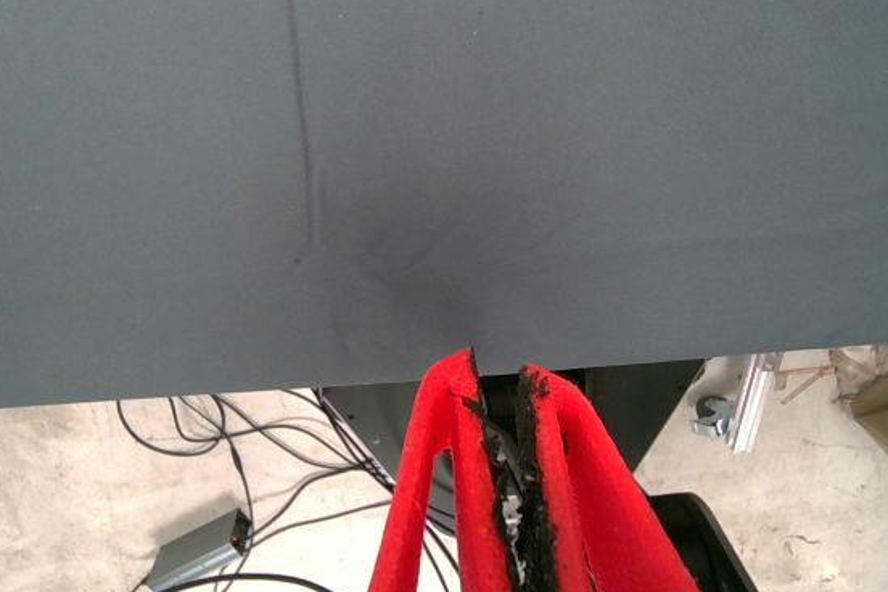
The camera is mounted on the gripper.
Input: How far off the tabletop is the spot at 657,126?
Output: 0.0 inches
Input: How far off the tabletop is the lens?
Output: 10.4 inches
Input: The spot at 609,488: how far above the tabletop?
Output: 8.0 inches
